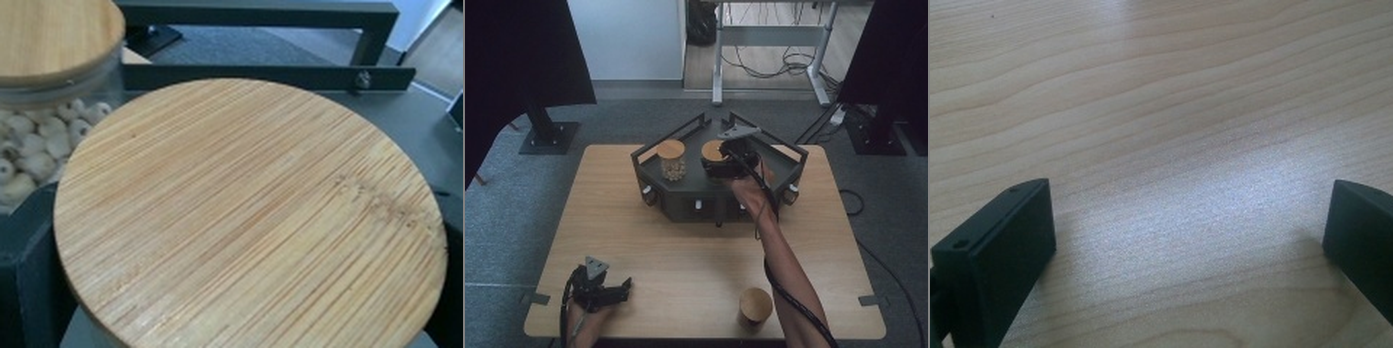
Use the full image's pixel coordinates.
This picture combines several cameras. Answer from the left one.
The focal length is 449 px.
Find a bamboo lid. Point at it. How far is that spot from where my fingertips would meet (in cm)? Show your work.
Where the fingertips would meet: at (231, 204), depth: about 11.2 cm
Bamboo lid: at (245, 241), depth: about 6.2 cm
Ahead = object depth - fingertip depth = 6.2 - 11.2 = -5.0 cm
Right of the fingertips: about -0.2 cm
Down from the fingertips: about 0.2 cm
Distance = sqrt(ahead^2 + right^2 + down^2) = sqrt((-5.0)^2 + (-0.2)^2 + 0.2^2) = 5.0 cm
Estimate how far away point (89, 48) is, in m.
0.144
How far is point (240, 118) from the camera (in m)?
0.079
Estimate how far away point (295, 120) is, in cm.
7.9
